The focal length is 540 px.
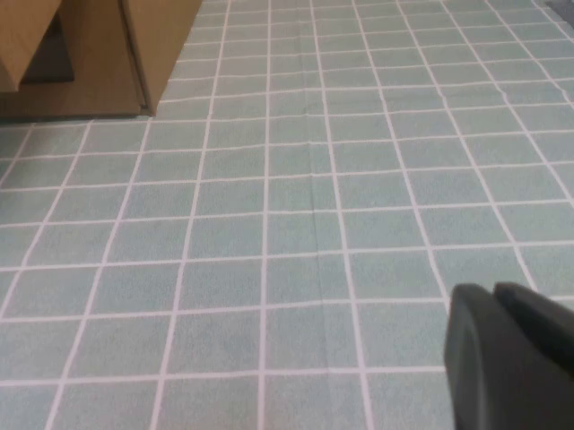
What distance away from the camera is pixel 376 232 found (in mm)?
323

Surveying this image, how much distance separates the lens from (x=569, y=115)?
1.340 feet

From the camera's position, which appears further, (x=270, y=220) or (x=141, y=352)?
(x=270, y=220)

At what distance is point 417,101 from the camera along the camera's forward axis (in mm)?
437

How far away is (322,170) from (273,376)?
167 mm

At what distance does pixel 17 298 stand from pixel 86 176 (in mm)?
114

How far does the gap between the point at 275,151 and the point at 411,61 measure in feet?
0.600

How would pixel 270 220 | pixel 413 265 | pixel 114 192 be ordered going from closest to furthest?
pixel 413 265
pixel 270 220
pixel 114 192

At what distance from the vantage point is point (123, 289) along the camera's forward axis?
11.83 inches

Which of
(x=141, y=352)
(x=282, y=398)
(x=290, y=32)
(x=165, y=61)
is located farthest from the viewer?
(x=290, y=32)

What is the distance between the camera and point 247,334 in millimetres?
272

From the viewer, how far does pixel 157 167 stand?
1.278ft

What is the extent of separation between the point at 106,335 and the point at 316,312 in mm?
108

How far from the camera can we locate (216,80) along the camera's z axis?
48.7 cm

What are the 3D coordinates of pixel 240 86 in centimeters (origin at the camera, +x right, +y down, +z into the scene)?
(-3.3, -12.4, 47.6)

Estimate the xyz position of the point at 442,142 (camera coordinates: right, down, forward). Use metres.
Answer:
(0.118, -0.061, 0.391)

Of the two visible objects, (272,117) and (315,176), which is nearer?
(315,176)

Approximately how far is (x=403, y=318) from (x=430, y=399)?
0.045m

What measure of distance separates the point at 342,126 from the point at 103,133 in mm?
187

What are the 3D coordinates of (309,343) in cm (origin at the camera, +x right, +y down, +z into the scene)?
(1.5, 5.7, 26.5)

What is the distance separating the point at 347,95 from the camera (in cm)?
45.3

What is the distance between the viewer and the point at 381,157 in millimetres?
382

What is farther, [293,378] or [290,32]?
[290,32]
